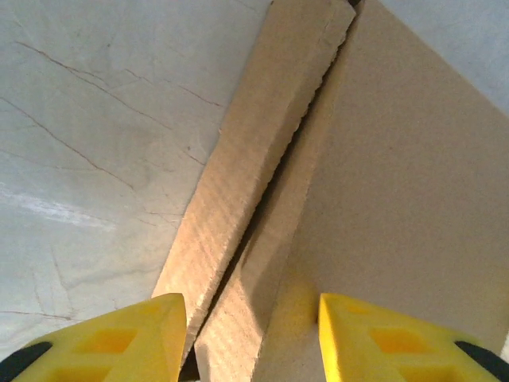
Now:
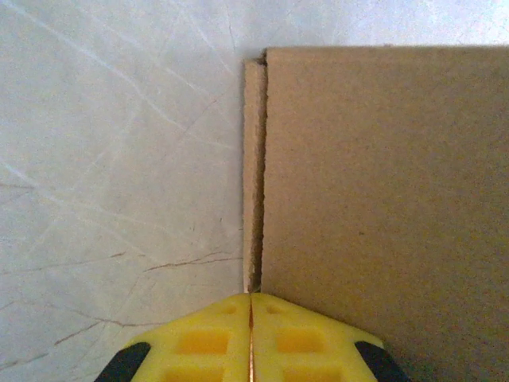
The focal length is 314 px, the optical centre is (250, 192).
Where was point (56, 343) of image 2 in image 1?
out of view
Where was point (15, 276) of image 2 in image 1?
out of view
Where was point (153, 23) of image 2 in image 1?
out of view
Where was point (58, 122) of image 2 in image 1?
out of view
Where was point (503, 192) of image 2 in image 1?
out of view
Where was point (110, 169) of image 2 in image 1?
out of view
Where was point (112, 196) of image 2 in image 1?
out of view
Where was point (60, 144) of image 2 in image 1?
out of view
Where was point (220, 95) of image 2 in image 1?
out of view
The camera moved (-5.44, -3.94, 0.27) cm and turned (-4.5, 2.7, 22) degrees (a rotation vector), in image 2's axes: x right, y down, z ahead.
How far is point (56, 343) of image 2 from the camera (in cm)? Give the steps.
Same point in image 1: out of view, so can't triangulate
Depth: about 6.9 cm
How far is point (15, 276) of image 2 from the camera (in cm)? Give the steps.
Same point in image 1: out of view, so can't triangulate
Depth: about 5.9 cm
